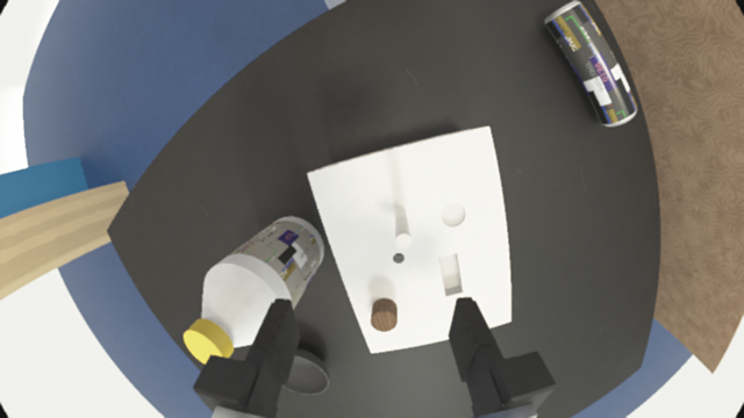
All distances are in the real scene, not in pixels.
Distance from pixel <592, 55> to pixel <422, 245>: 9.9 inches
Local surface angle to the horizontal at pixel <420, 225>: 0°
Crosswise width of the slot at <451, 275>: 0.6 inches
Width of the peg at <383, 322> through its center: 0.8 inches
